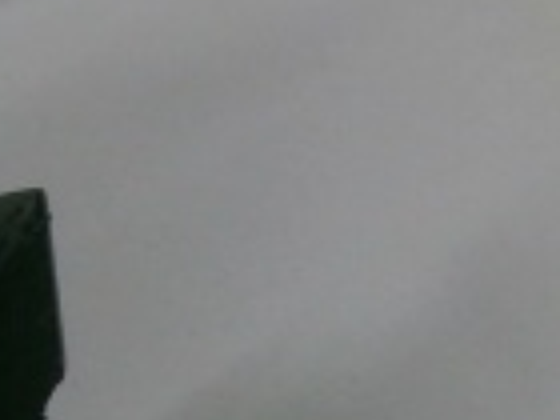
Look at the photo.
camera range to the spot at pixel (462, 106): 17.3 centimeters.
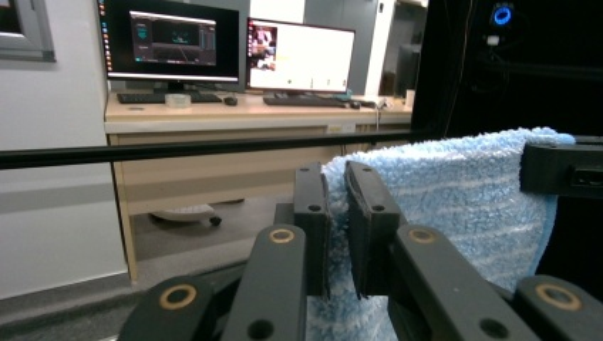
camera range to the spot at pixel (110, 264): 124.8 centimeters.
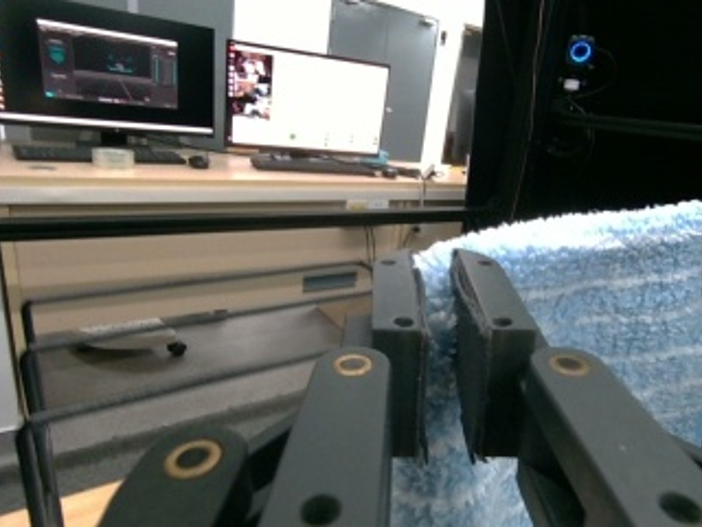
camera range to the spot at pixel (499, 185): 152.7 centimeters.
